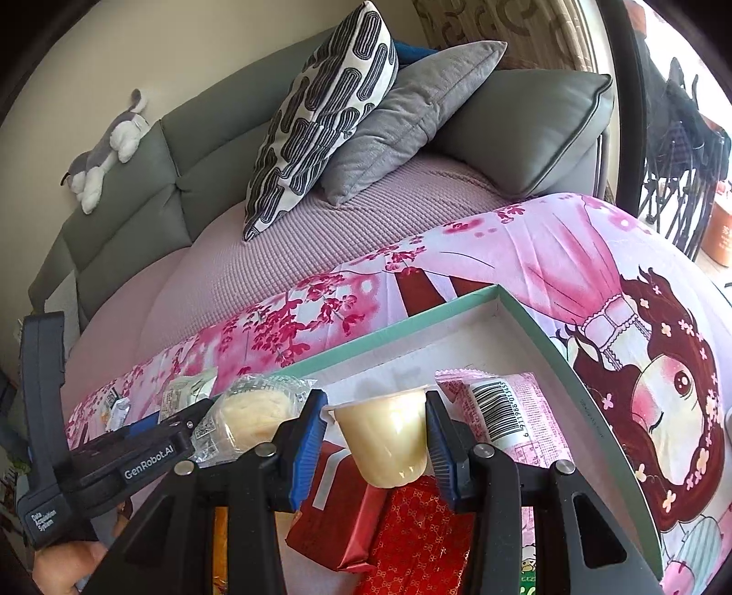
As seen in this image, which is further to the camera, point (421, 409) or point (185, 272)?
point (185, 272)

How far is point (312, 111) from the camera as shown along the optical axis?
0.29m

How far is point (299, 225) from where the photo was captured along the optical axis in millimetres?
394

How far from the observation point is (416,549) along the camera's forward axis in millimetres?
108

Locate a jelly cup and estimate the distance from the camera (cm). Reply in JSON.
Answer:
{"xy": [387, 434], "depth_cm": 9.3}

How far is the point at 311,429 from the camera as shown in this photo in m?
0.09

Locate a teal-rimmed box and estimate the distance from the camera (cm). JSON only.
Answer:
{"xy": [540, 338], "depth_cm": 15.4}

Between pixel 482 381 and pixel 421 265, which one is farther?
pixel 421 265

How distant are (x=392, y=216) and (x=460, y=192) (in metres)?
0.11

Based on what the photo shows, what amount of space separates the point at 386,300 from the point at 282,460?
7.46 inches

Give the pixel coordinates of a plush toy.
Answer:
[107, 151]

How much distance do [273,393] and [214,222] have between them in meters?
0.75

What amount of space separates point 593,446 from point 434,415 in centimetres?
10.9

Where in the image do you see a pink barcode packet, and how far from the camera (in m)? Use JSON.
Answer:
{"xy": [512, 412], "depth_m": 0.116}

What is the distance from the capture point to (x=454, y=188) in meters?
0.36

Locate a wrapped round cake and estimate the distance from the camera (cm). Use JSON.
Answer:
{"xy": [255, 412], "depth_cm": 15.4}

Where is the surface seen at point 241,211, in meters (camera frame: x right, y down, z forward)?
(-0.325, -0.280, 0.610)

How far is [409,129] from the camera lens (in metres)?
0.35

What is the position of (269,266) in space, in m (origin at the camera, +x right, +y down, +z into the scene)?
(-0.142, -0.079, 0.369)

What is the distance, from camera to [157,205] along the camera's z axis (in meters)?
0.71

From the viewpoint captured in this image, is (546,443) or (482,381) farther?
(482,381)

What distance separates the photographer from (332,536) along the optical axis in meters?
0.11
